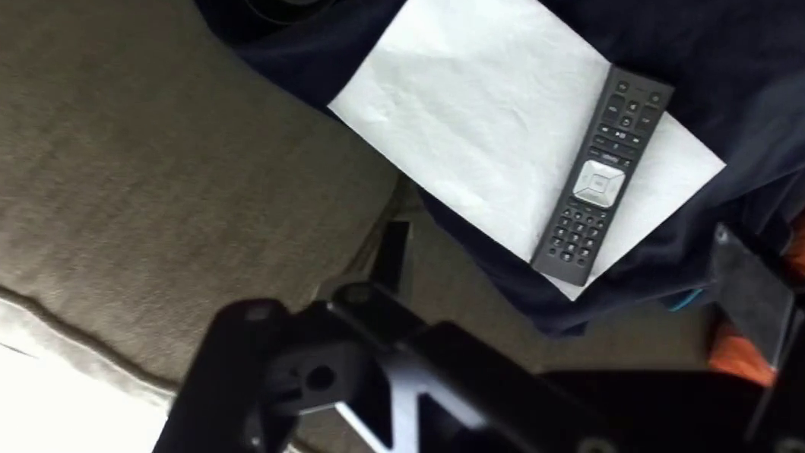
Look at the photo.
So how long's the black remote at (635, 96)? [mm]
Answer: Roughly 181 mm
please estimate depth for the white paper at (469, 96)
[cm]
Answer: Roughly 46.0 cm
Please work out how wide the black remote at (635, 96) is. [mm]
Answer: Roughly 46 mm
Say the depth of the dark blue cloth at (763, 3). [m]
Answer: Roughly 0.420 m
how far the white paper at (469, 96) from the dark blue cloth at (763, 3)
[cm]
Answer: Roughly 23.3 cm
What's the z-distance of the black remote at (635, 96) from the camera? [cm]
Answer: Roughly 43.5 cm
